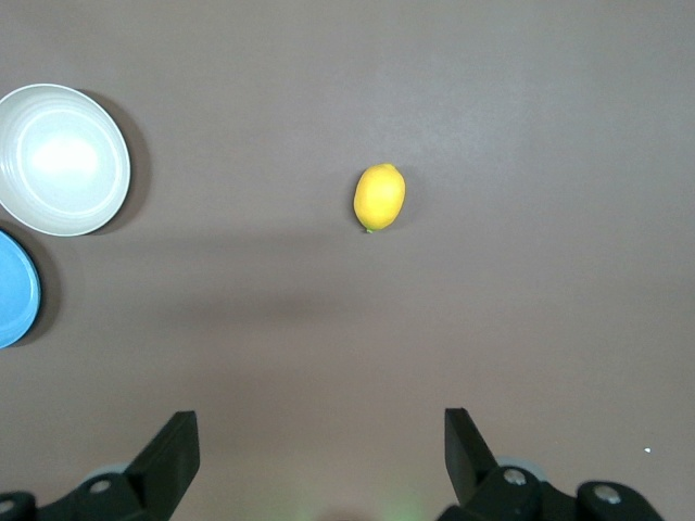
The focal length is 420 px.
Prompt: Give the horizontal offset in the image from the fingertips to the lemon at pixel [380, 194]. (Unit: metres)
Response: Should be 0.052 metres right.

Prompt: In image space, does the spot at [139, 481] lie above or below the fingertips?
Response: The spot at [139, 481] appears below the fingertips in the picture.

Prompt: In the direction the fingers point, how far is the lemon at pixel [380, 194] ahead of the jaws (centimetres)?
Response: Roughly 36.7 centimetres ahead of the tips.

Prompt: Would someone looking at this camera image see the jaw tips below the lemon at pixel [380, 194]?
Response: Yes.

